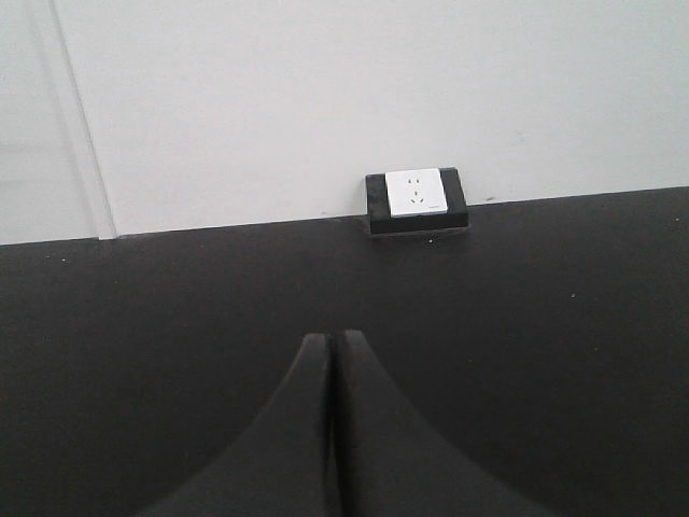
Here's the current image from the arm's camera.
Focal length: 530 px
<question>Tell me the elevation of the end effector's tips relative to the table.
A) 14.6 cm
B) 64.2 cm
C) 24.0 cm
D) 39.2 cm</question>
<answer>C</answer>
